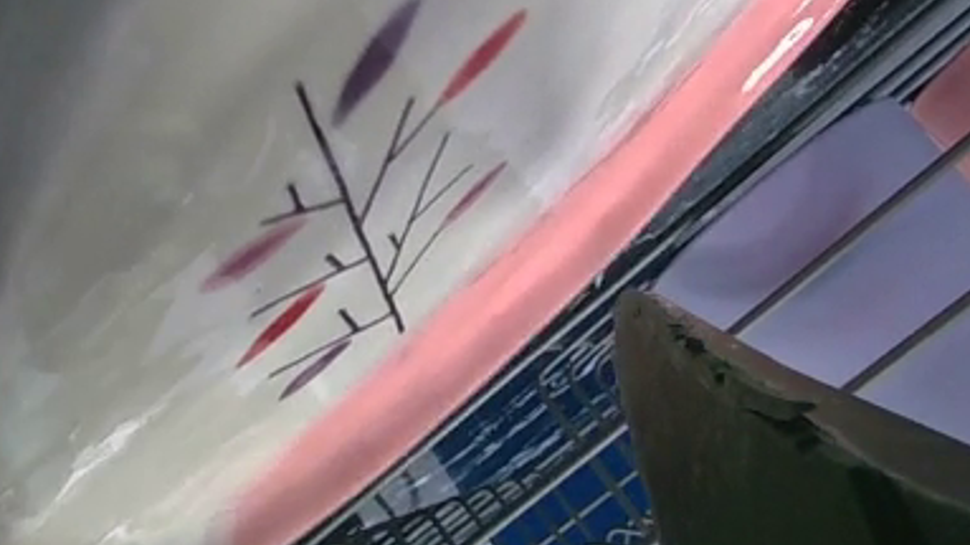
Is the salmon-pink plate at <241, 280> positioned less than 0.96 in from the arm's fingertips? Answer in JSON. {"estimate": false}
